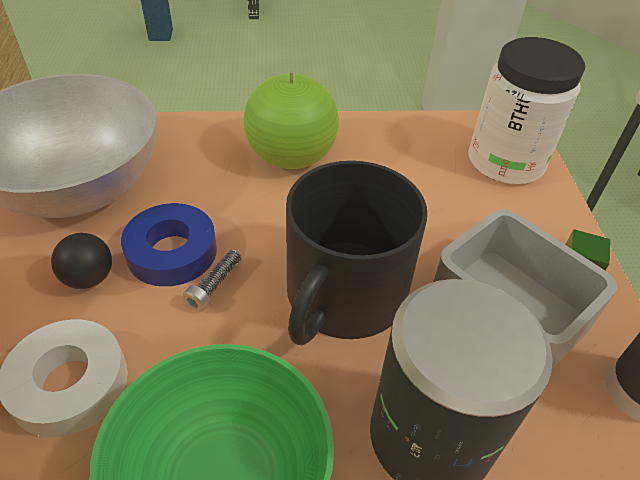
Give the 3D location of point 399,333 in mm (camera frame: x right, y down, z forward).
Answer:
(37, 43, 262)

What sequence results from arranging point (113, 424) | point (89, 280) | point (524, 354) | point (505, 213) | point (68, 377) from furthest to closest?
point (505, 213) → point (89, 280) → point (68, 377) → point (113, 424) → point (524, 354)

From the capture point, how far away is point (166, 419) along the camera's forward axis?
0.327 metres

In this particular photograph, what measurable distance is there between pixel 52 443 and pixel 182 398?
3.16 inches

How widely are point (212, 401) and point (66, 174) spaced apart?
26.1cm

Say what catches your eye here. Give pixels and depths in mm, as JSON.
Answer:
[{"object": "mug", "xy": [351, 226], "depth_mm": 428}, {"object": "ball", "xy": [81, 260], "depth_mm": 381}]

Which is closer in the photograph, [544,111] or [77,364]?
[77,364]

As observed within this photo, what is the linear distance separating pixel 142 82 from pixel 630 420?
84.90 inches

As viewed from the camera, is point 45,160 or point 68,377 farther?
point 45,160

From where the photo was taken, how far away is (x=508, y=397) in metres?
0.240

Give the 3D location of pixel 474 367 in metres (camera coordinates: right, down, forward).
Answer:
(0.068, 0.056, 0.250)

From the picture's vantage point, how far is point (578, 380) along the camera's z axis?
37.1 centimetres

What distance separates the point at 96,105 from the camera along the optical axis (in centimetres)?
50.1

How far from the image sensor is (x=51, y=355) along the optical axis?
13.97 inches

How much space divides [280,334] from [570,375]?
195mm

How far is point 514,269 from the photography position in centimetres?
43.1

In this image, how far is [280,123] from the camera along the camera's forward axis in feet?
1.479

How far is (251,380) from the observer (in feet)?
1.099
